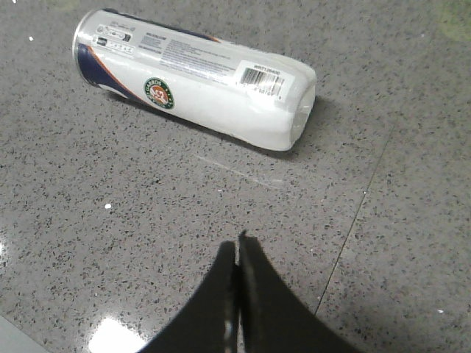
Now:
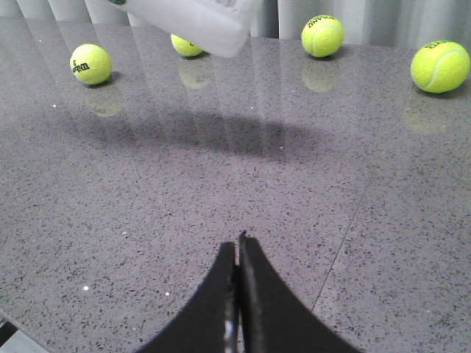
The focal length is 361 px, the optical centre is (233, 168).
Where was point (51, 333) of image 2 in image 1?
[47, 331]
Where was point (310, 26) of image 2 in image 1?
out of view
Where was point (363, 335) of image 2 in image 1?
[369, 339]
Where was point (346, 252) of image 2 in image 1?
[356, 236]
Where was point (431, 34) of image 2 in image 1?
out of view
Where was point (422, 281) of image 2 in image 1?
[438, 274]
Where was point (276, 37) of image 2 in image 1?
out of view
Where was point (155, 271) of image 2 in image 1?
[147, 258]
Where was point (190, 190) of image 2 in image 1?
[179, 147]
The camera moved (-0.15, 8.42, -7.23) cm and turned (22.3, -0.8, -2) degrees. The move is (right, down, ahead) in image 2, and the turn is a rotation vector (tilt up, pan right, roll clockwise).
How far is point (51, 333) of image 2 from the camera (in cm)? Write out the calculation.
Match in image 1: (47, 331)
Lens distortion: small
Corrected for the turn = (47, 331) rotated by (-22.3, 0.8, 2) degrees = (-15, 537)
Disparity in y = 537 - 333 = 204 px
Pixels from centre = 537 - 168 = 369 px
Depth = (focal length * move down - pixels from centre * move ahead) / disparity = (361 * 8.42 - 369 * (-7.23)) / 204 = (3039.62 - (-2667.87)) / 204 = 5707.49 / 204 = 28.0 cm
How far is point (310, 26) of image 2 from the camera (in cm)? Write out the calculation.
Match in image 1: out of view, so can't triangulate
Depth by eye ≈ 58.7 cm
